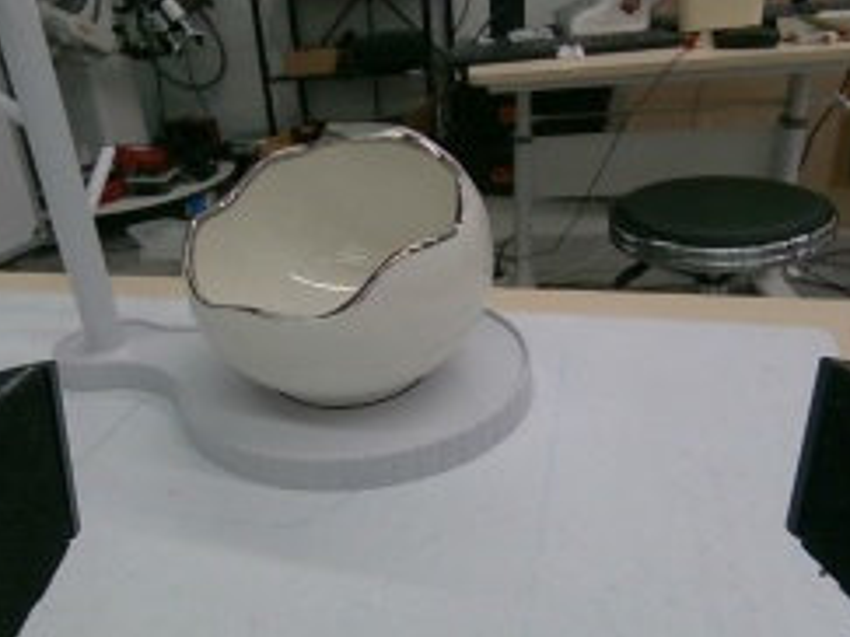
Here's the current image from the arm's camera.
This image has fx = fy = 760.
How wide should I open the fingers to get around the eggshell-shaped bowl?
12.3 cm
